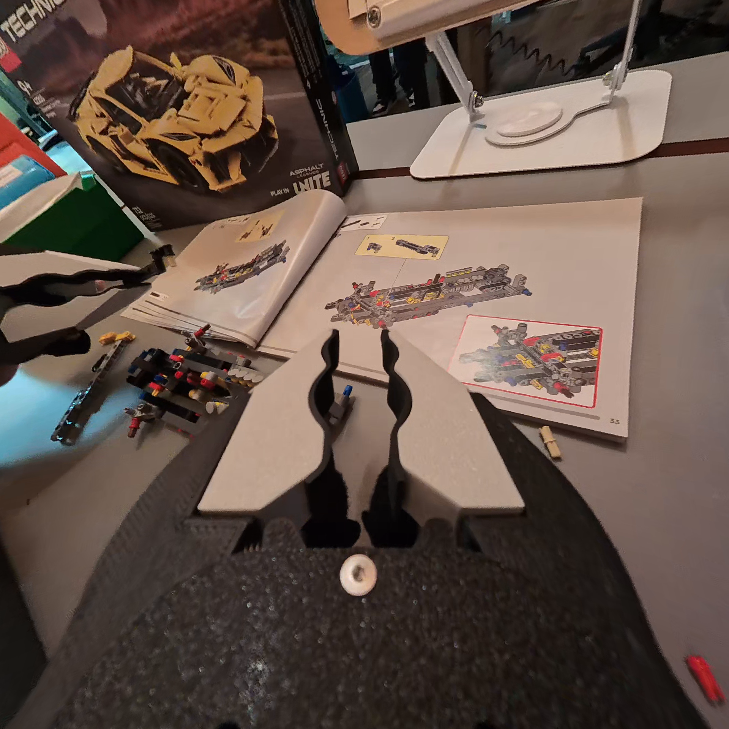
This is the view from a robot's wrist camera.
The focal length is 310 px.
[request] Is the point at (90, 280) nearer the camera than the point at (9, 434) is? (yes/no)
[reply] yes
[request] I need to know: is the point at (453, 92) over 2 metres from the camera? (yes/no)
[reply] no
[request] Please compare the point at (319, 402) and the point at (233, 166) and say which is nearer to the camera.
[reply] the point at (319, 402)
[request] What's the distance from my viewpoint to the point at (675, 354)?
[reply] approximately 0.164 metres
